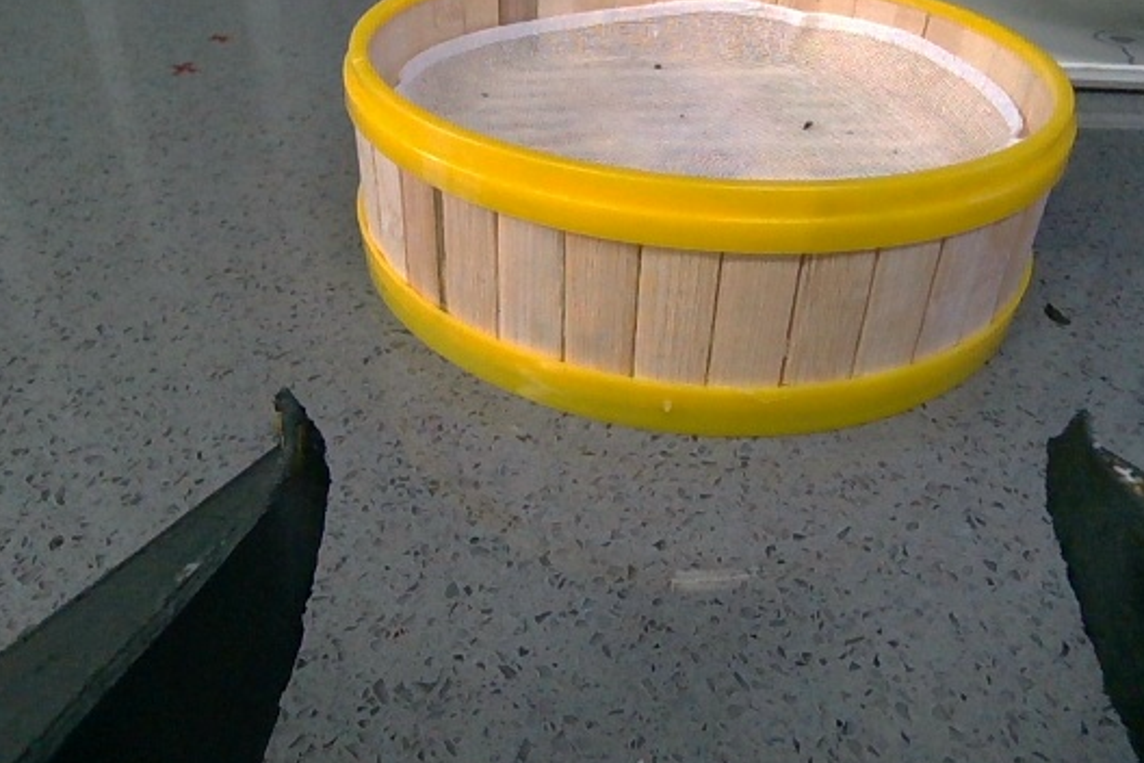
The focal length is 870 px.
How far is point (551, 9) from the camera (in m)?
0.35
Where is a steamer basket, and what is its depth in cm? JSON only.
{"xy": [648, 300], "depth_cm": 19.4}
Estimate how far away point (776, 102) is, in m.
0.33
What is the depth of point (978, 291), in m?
0.21
